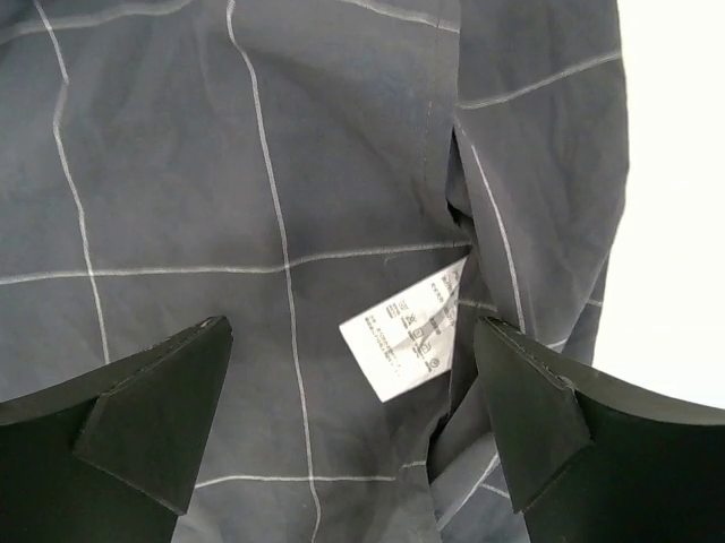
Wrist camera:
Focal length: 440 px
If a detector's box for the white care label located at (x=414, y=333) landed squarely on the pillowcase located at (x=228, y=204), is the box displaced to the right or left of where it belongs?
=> Left
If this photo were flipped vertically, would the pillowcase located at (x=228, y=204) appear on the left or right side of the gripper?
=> Left
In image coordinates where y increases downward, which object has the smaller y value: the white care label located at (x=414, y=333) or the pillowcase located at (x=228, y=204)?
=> The pillowcase
